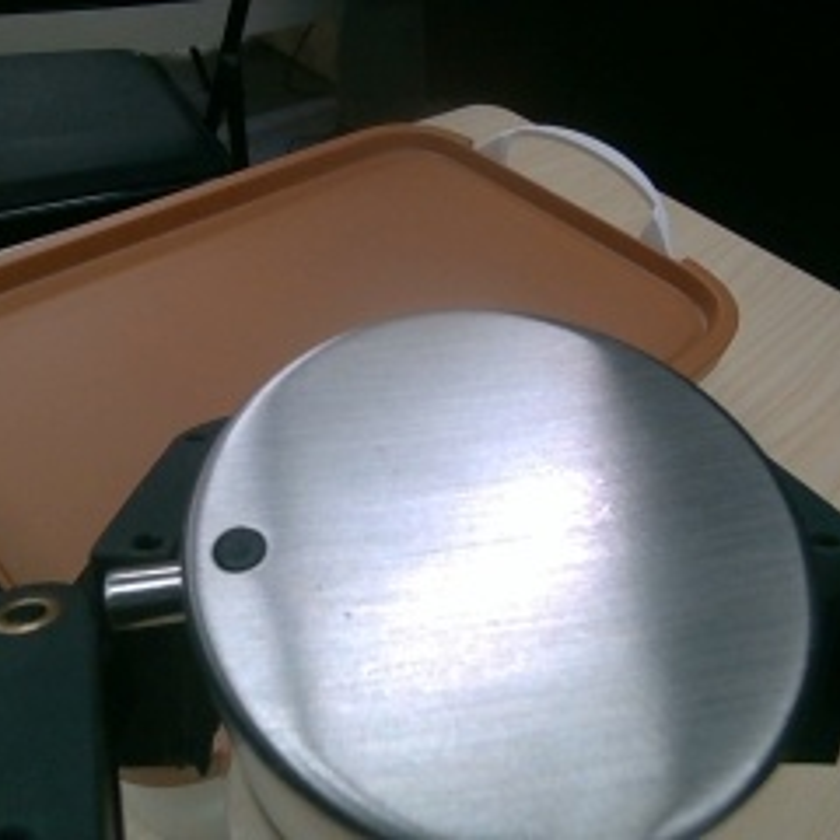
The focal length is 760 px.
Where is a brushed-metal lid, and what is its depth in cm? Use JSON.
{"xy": [498, 596], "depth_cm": 6.8}
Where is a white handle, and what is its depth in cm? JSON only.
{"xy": [495, 148], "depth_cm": 32.5}
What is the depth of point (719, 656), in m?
0.065
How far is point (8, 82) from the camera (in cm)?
100.6
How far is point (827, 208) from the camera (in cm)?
82.7
